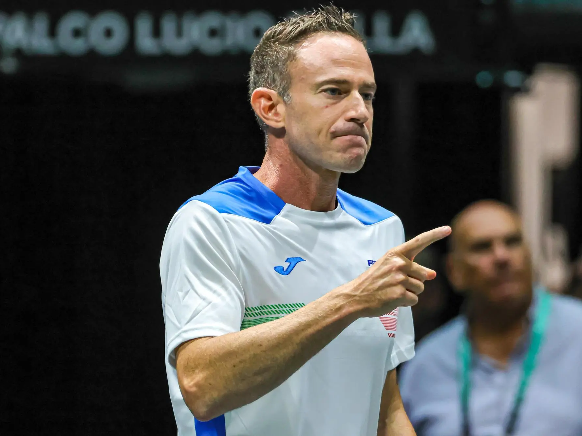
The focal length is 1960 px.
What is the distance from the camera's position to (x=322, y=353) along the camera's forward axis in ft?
16.2

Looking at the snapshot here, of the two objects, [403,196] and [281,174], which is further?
[403,196]

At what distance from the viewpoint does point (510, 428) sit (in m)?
8.22

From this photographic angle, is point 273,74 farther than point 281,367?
Yes

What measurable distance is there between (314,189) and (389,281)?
31.5 inches

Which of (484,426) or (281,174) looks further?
(484,426)

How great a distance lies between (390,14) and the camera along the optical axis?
9.50m

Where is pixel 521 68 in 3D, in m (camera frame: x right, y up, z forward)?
(1.20, 0.78, 10.23)

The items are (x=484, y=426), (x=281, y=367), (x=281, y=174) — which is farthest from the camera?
(x=484, y=426)

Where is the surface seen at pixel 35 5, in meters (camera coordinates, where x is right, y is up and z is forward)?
(-1.24, 1.03, 9.49)

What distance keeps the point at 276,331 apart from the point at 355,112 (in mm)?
842

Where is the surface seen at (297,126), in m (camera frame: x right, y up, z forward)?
(0.02, 0.24, 5.14)

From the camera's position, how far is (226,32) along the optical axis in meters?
9.44

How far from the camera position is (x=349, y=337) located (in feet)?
16.5

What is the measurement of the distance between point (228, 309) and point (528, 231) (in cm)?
990

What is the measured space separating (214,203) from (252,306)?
0.93ft

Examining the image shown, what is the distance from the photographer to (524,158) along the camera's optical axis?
15.3 meters

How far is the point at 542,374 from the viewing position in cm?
840

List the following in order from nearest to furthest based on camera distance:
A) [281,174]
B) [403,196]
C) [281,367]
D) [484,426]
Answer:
[281,367] → [281,174] → [484,426] → [403,196]

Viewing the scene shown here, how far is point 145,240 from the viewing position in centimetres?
985

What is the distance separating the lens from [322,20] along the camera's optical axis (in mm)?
5277

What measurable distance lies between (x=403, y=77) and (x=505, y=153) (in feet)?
4.56

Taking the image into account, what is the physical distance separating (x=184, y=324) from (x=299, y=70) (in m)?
0.88
